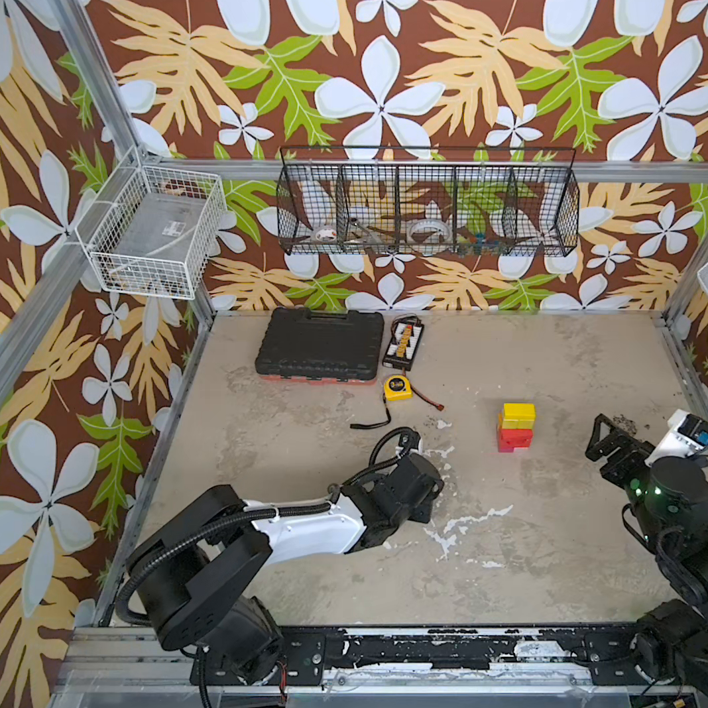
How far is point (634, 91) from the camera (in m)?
0.85
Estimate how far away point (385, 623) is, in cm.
79.9
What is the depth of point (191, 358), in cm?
118.9
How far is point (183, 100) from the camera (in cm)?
86.4
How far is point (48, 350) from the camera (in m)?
0.72
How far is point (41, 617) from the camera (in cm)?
67.5
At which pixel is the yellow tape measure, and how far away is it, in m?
(398, 388), 1.061 m
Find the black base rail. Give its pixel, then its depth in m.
(303, 655), 0.755 m
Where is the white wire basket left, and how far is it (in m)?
(152, 230), 0.869 m
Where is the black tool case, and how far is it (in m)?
(305, 345), 1.105 m
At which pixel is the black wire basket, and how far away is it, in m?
(398, 199), 0.986 m
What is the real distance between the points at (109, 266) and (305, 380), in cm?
42.8
